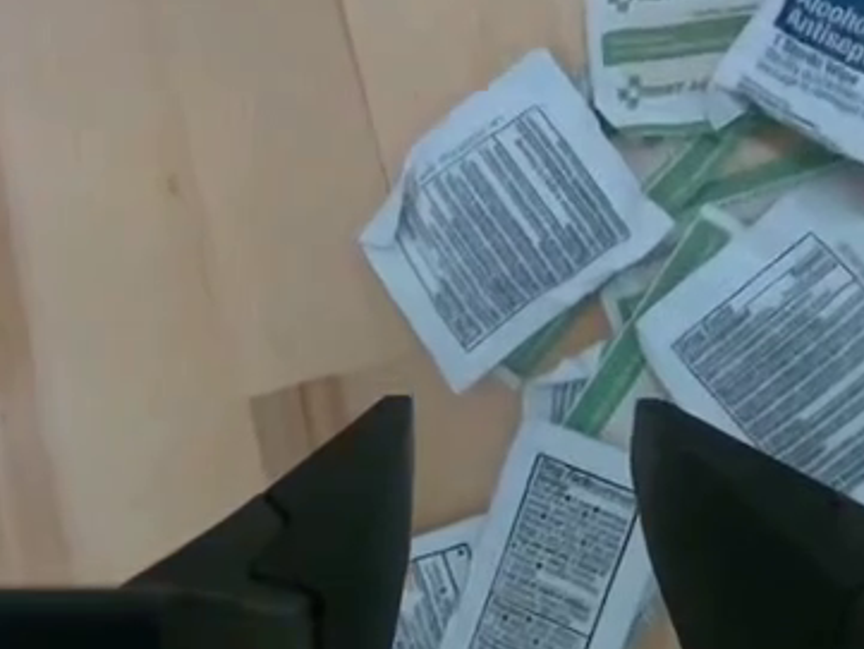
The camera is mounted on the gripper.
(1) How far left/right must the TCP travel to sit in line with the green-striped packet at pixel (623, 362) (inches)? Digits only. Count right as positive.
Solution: +1
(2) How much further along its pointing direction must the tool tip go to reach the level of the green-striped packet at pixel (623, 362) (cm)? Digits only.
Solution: 5
